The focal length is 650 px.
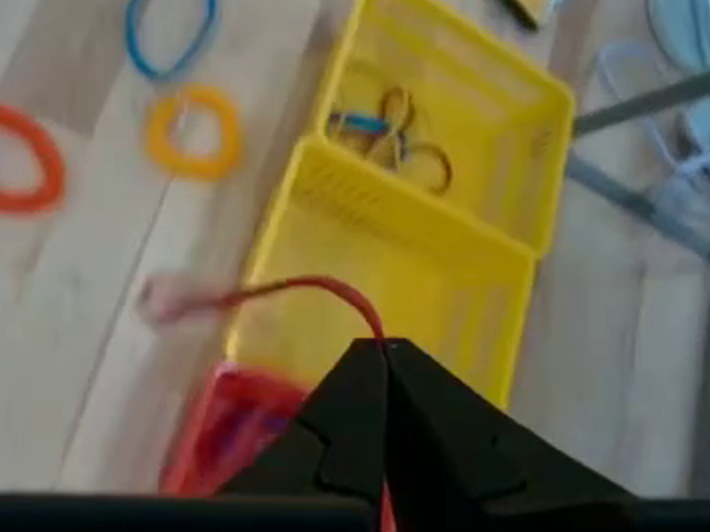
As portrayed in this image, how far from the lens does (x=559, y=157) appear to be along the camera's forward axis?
1.263 feet

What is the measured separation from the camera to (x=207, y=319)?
0.327m

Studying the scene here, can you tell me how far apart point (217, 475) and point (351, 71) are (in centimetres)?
23.8

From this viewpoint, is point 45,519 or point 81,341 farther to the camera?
point 81,341

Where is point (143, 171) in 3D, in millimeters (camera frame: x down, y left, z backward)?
(-47, 106, -318)

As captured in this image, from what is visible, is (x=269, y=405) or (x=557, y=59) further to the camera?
(x=557, y=59)

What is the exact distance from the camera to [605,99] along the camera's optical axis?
50.2 centimetres

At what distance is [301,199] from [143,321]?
4.12 inches

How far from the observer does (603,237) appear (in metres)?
0.482

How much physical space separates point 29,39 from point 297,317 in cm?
19.0

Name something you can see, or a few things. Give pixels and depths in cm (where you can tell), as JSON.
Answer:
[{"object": "band", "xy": [321, 283]}, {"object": "yellow basket", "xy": [389, 261], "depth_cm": 38.3}]

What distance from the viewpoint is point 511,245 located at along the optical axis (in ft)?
1.165

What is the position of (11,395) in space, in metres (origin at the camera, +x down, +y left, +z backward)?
(0.057, 0.151, -0.278)

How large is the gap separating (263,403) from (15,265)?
128 mm

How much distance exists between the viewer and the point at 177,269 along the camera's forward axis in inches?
12.66

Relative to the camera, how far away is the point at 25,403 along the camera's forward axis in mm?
280

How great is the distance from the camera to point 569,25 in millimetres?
493

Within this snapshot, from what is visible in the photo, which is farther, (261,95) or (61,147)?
(261,95)
